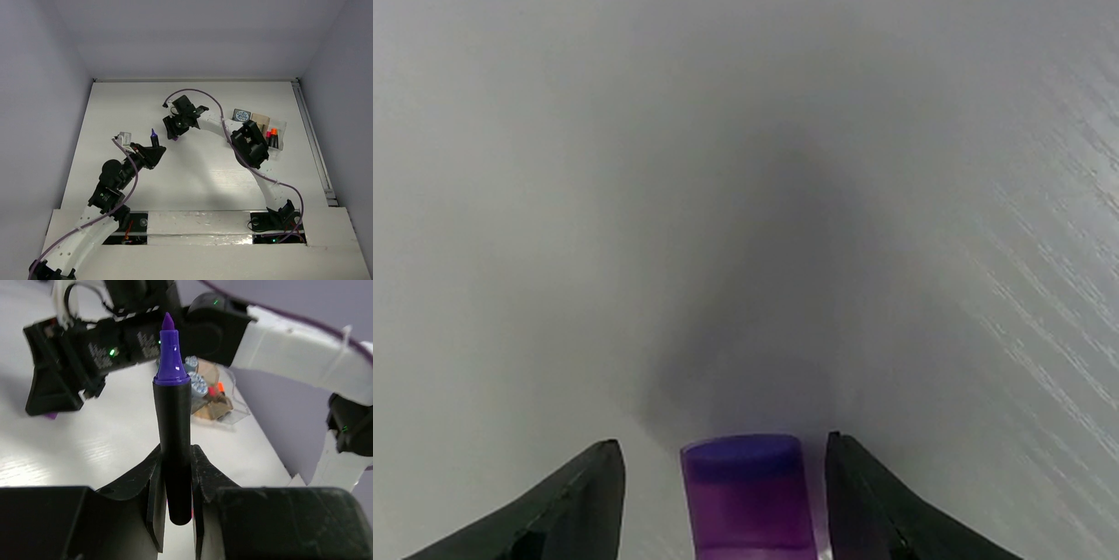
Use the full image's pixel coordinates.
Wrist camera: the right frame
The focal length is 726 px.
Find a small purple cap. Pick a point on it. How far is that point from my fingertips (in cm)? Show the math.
Where the fingertips would meet: pixel (724, 452), depth: about 14.9 cm
Small purple cap: pixel (750, 516), depth: about 14.1 cm
Ahead = object depth - fingertip depth = 14.1 - 14.9 = -0.8 cm
Right of the fingertips: about 0.5 cm
Down from the fingertips: about 1.2 cm
Distance = sqrt(ahead^2 + right^2 + down^2) = sqrt((-0.8)^2 + 0.5^2 + 1.2^2) = 1.5 cm
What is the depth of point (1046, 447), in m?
0.14
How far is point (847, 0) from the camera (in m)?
0.13
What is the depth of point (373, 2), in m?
0.15
